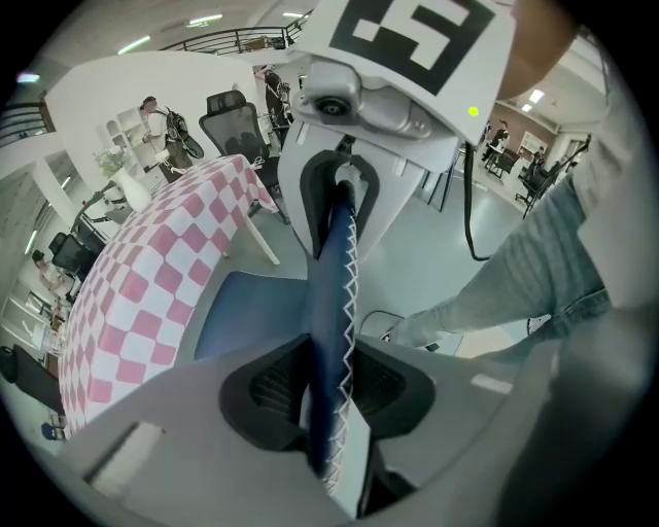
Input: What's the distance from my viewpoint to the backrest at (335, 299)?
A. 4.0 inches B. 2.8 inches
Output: A
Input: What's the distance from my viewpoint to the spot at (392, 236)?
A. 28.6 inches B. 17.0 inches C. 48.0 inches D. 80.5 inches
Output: C
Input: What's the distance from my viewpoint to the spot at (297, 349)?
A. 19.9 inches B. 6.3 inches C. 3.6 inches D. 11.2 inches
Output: C
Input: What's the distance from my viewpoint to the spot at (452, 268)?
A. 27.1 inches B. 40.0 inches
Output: B
